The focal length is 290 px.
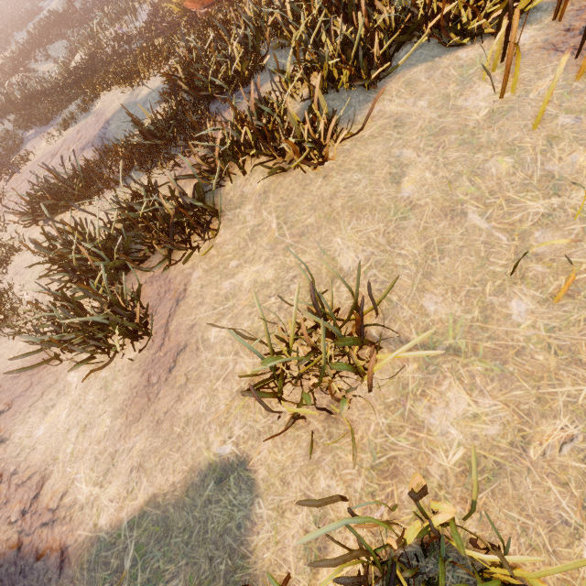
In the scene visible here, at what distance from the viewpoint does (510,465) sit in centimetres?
271

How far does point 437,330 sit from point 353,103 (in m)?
4.98

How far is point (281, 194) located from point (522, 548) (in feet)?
18.3

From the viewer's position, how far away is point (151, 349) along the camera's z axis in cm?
509

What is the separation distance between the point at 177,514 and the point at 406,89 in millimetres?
7653

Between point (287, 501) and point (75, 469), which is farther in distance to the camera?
point (75, 469)

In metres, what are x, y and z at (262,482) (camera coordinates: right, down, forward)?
(-0.35, 2.17, 3.35)

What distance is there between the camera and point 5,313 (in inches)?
284

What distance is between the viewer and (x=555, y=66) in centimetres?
451

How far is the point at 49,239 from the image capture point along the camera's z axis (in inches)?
296

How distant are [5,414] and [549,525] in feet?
26.0

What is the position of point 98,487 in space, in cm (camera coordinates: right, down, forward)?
(-264, 264, 398)

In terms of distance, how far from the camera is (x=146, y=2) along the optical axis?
21.5 m

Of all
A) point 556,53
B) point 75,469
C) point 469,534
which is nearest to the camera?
point 469,534

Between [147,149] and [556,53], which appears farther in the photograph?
[147,149]

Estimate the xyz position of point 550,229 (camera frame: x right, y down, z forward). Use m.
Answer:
(3.13, -0.77, 3.56)

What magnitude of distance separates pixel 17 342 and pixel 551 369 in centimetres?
945

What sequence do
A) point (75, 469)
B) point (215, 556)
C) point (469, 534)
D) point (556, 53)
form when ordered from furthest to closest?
1. point (556, 53)
2. point (75, 469)
3. point (215, 556)
4. point (469, 534)

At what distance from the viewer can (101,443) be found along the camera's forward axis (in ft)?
14.3

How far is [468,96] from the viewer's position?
4.90 metres

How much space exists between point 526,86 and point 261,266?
503cm

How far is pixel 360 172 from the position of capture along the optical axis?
5.12m
